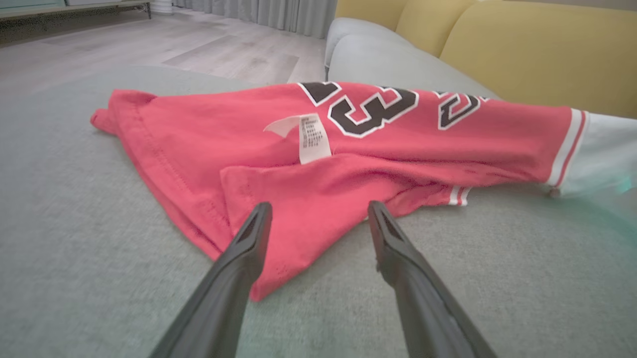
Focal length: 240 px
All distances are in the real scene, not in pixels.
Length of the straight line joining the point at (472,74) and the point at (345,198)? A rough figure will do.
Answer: 126 cm
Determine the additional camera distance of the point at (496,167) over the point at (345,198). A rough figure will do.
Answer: 4 cm
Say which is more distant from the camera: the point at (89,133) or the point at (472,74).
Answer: The point at (472,74)
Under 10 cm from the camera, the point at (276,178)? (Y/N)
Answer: N
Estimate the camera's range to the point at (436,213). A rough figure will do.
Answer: 19 cm
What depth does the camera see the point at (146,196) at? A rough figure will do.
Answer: 16 cm
